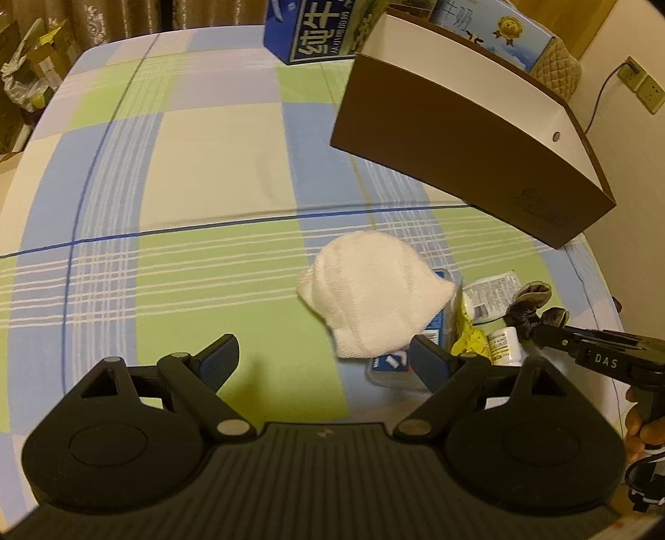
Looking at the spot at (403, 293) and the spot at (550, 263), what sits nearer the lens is the spot at (403, 293).
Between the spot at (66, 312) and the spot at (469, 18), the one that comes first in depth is the spot at (66, 312).
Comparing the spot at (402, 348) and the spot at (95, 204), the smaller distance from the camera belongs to the spot at (402, 348).
